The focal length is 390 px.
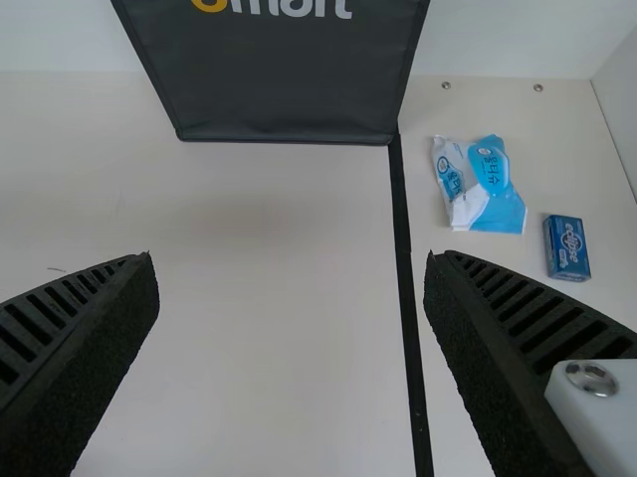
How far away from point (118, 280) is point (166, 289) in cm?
37.3

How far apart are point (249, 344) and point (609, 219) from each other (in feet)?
1.556

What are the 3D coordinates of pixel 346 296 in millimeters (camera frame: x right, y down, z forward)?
(31, 66, 444)

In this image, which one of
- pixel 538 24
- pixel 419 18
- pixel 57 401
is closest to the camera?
pixel 57 401

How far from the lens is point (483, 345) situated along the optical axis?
0.254ft

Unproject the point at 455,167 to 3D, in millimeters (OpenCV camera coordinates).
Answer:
(165, -86, 474)

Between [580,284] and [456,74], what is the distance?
0.350 m

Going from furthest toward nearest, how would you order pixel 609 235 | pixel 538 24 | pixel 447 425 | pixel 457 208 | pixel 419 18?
pixel 538 24, pixel 609 235, pixel 457 208, pixel 447 425, pixel 419 18

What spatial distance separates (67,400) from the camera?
0.231ft

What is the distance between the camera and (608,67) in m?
0.565

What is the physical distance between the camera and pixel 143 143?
0.528m

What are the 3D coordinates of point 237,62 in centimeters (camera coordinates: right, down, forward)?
(-8.8, -18.9, 41.7)

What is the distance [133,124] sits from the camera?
54.2 centimetres

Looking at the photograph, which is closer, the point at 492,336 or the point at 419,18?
the point at 492,336

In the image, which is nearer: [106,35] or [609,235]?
[609,235]

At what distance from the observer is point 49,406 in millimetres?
66

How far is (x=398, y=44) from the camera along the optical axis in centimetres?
39.4

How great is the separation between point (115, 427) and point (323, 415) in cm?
20.6

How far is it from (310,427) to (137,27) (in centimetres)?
43.0

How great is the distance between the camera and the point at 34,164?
511 mm

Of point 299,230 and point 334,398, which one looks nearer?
point 334,398

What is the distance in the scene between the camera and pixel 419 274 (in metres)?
0.457

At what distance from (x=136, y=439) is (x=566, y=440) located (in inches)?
16.58
